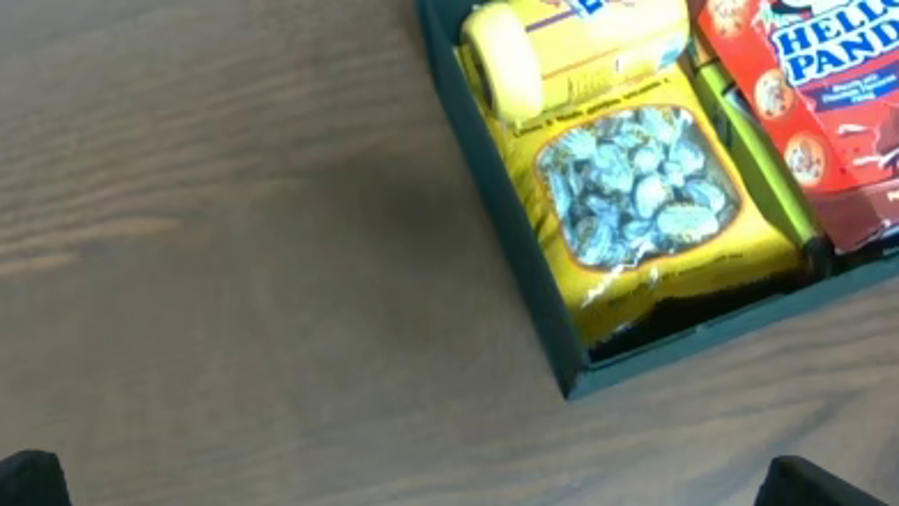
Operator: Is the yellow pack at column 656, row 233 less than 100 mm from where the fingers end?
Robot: no
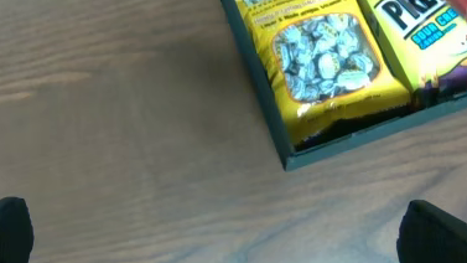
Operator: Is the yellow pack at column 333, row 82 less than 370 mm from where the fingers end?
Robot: yes
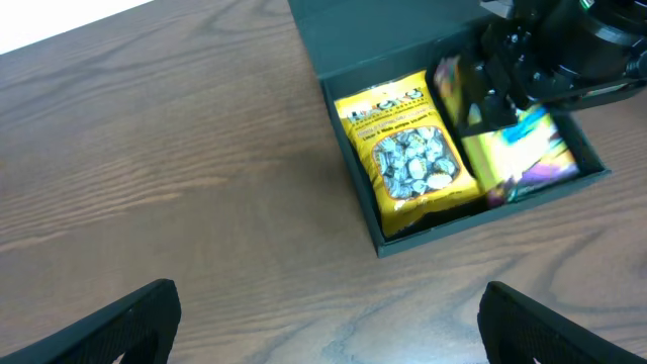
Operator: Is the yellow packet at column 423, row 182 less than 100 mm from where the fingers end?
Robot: no
